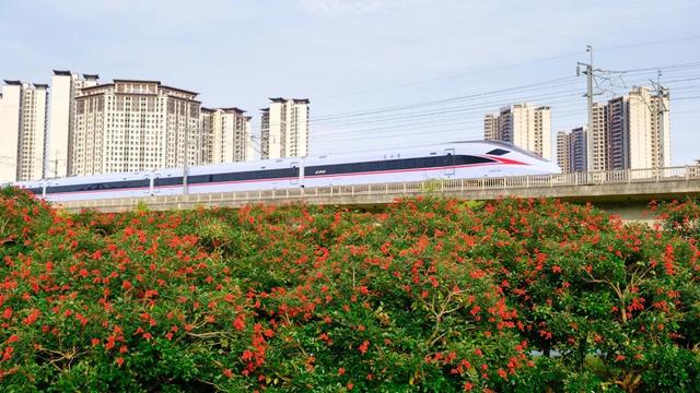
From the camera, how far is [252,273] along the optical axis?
36.0 ft

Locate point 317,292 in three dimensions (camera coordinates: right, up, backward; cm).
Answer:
(-51, -150, -941)

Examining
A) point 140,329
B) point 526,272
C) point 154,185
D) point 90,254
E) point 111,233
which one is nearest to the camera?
point 140,329

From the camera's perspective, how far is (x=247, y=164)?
40281 mm

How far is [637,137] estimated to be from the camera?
5353 centimetres

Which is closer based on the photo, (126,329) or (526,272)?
(126,329)

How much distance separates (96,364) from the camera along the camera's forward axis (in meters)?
7.38

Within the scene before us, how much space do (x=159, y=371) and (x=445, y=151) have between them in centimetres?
2434

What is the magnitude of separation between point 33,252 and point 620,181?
18385 millimetres

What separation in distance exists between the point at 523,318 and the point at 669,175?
1252cm

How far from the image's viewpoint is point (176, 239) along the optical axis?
397 inches

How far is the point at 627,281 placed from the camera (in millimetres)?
10961

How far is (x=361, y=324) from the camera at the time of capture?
28.5ft

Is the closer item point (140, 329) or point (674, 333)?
point (140, 329)

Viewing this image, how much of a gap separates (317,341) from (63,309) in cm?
351

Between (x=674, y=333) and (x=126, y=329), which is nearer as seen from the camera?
(x=126, y=329)

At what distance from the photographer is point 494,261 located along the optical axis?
11.5 meters

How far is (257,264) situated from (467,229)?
5.06 m

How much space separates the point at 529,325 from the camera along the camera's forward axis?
10984 mm

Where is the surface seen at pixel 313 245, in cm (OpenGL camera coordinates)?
(-83, -110, -1358)

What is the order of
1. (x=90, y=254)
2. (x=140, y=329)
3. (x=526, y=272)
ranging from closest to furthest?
(x=140, y=329), (x=90, y=254), (x=526, y=272)

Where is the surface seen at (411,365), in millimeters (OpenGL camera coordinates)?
(852, -2330, -8273)

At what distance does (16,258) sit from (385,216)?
7449 mm
